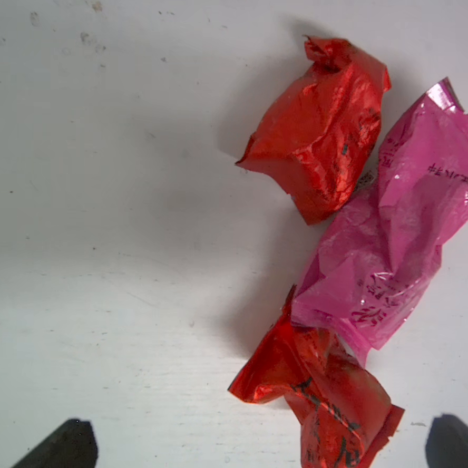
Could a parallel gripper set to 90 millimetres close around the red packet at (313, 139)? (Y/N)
Y
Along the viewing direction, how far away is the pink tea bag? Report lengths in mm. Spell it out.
One hundred fifty-six millimetres
